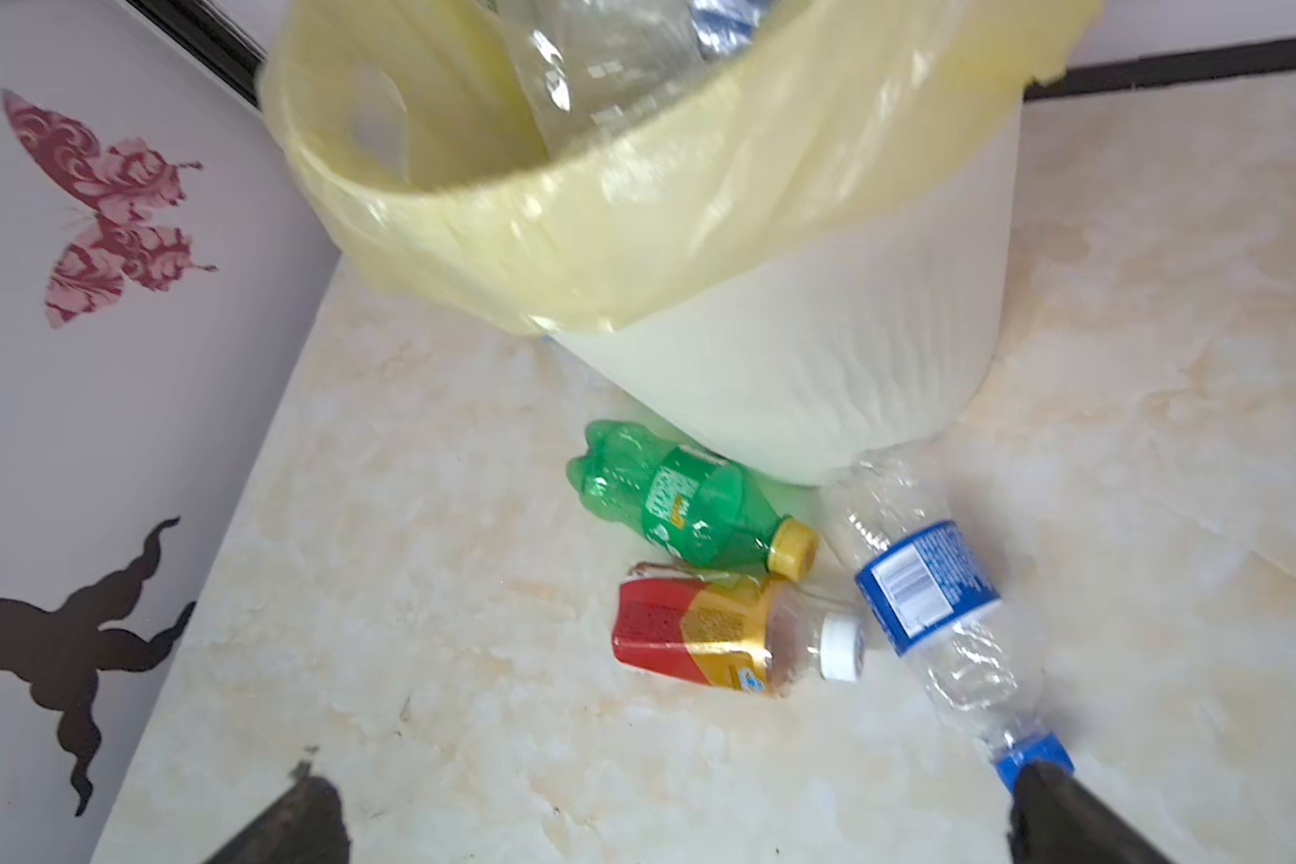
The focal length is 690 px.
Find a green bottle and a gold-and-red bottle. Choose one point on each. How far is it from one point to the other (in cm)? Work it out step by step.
Green bottle: at (687, 497), depth ≈ 38.5 cm
Gold-and-red bottle: at (714, 628), depth ≈ 35.5 cm
Offset across the image ≈ 6.2 cm
Depth offset = 38.5 - 35.5 = 3.0 cm
Distance = √(offset across the image² + depth offset²) = √(6.2² + 3.0²) = 6.9 cm
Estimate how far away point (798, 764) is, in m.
0.369
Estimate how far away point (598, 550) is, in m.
0.469
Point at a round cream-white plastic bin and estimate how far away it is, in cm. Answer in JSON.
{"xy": [829, 356], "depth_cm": 26.2}
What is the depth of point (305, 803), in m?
0.087
